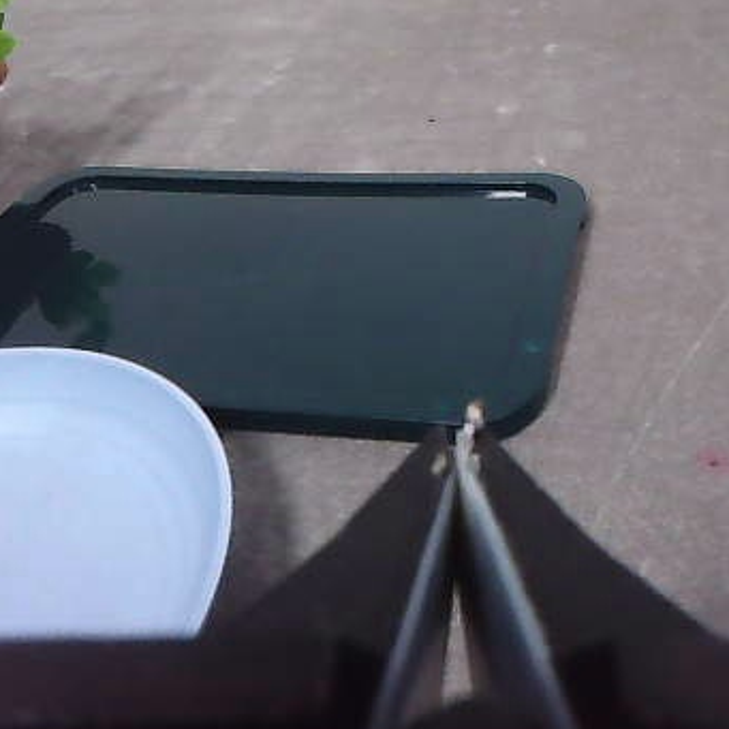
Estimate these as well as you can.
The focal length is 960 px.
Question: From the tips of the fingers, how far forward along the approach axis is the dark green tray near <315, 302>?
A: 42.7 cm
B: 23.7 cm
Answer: B

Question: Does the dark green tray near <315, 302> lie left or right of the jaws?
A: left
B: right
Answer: A

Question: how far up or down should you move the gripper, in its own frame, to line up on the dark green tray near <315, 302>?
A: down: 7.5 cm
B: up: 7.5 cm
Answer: A

